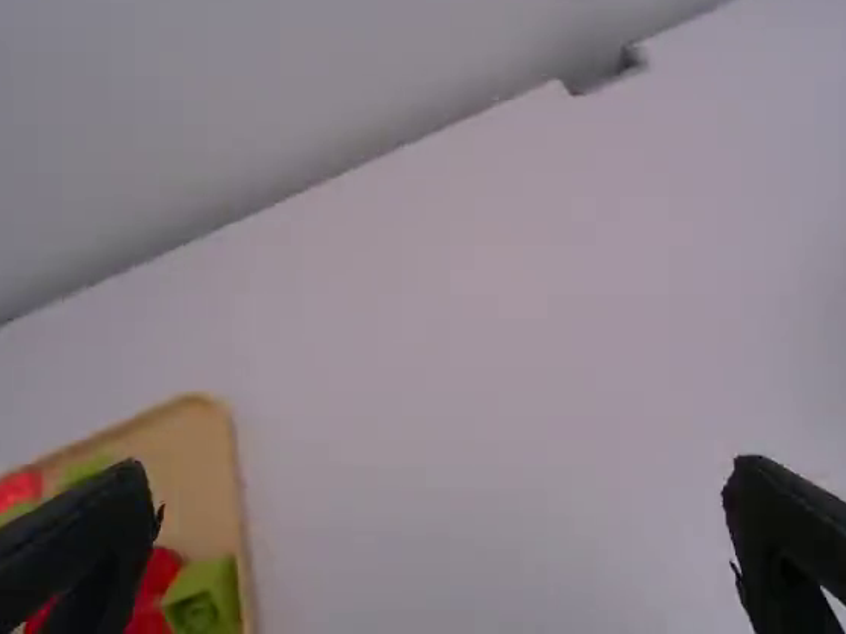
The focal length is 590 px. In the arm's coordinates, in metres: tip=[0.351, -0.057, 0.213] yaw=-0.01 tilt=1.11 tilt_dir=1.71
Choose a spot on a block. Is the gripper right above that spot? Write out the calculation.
Block: pixel (202, 602)
Where the gripper would land: (588, 631)
Gap right in the image ≈ -0.202 m
Gap up in the image ≈ 0.016 m
Image right, in the arm's axes = (cos(yaw), sin(yaw)) = (cos(-0.01), sin(-0.01)) = (1.000, -0.010)
Image up, in the arm's axes = (-sin(yaw), cos(yaw)) = (0.010, 1.000)
Move = gap right × image right + gap up × image up = -0.202 × (1.000, -0.010) + 0.016 × (0.010, 1.000) = (-0.202, 0.018) m
Target = tip + move = (0.351, -0.057) + (-0.202, 0.018) = (0.149, -0.039) m
Length of the move = √((-0.202)² + 0.018²) = 0.203 m
Lined up (within 0.02 m)? 0.203 ≥ 0.02, so no
